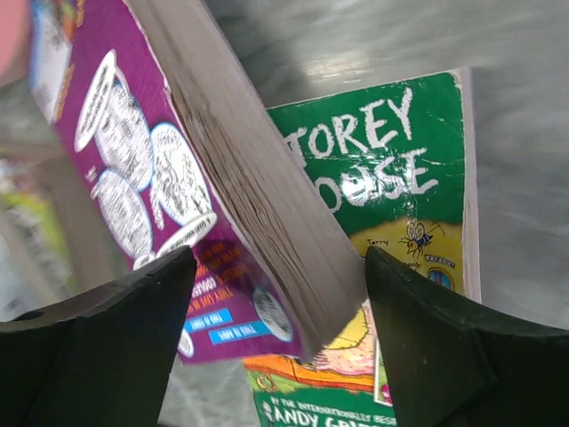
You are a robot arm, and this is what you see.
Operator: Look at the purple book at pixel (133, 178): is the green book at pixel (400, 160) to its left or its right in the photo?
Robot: Right.
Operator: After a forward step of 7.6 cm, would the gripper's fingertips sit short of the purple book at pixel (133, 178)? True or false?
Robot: False.
